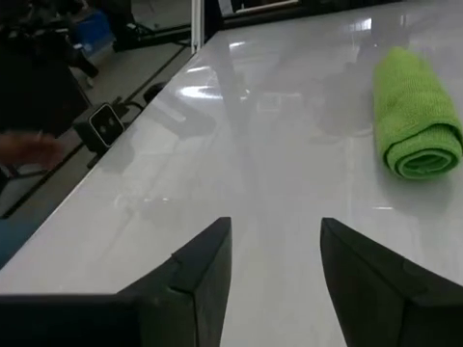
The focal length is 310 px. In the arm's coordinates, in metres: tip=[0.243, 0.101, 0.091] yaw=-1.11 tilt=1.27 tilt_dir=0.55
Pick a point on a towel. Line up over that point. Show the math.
Towel: pixel (418, 125)
Going straight down, the gripper lands at: (314, 345)
Gap right in the picture ≈ 0.102 m
Gap up in the picture ≈ 0.127 m
Picture right, in the arm's axes = (cos(yaw), sin(yaw)) = (cos(-1.11), sin(-1.11)) = (0.445, -0.896)
Picture up, in the arm's axes = (-sin(yaw), cos(yaw)) = (0.896, 0.445)
Move = gap right × picture right + gap up × picture up = 0.102 × (0.445, -0.896) + 0.127 × (0.896, 0.445) = (0.159, -0.035) m
Goal = tip + move = (0.243, 0.101) + (0.159, -0.035) = (0.402, 0.066) m
Length of the move = √(0.159² + (-0.035)²) = 0.163 m
Lined up before the move (within 0.02 m)? 0.163 ≥ 0.02, so no
